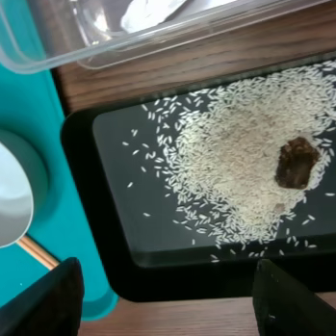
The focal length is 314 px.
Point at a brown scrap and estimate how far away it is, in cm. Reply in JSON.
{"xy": [297, 162], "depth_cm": 25.3}
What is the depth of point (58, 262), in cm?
35.2
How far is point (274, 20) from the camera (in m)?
0.238
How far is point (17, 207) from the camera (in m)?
0.328
